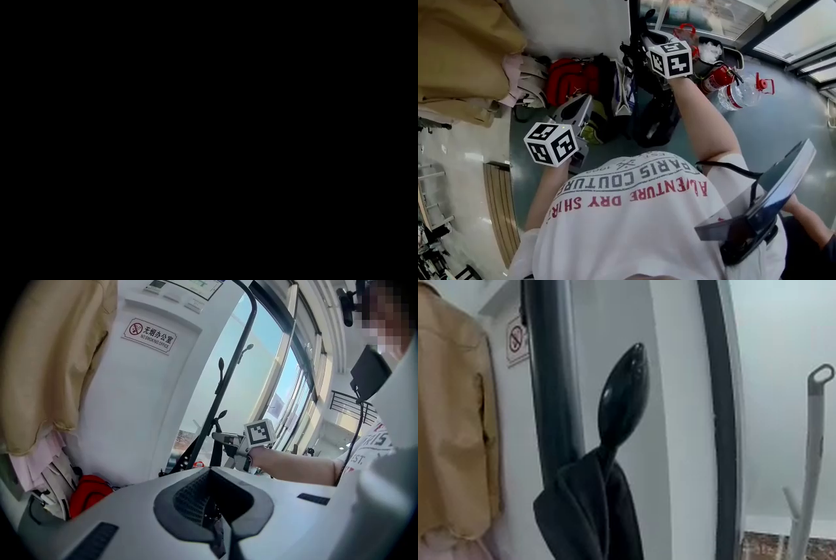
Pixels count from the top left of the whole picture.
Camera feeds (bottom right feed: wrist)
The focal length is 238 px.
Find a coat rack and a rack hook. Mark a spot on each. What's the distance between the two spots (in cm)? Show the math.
Coat rack: at (548, 286), depth ≈ 11.8 cm
Rack hook: at (624, 400), depth ≈ 10.8 cm
Offset in the image plane ≈ 8.0 cm
Depth offset = 11.8 - 10.8 = 1.0 cm
Straight-line distance = √(offset in the image plane² + depth offset²) = √(8.0² + 1.0²) = 8.1 cm
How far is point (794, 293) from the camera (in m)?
0.415
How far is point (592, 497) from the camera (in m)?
0.109
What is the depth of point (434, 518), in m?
0.581
